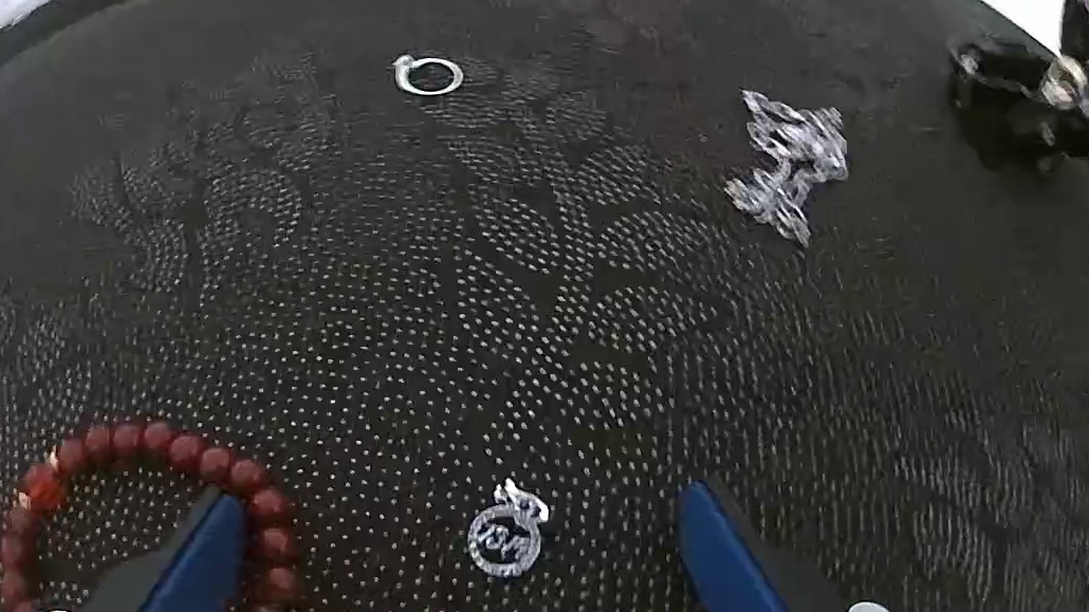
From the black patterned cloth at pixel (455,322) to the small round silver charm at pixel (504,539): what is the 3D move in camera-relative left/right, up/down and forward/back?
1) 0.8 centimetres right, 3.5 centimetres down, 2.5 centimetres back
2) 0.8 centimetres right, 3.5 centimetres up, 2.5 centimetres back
1)
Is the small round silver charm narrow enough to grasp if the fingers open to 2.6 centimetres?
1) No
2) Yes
2)
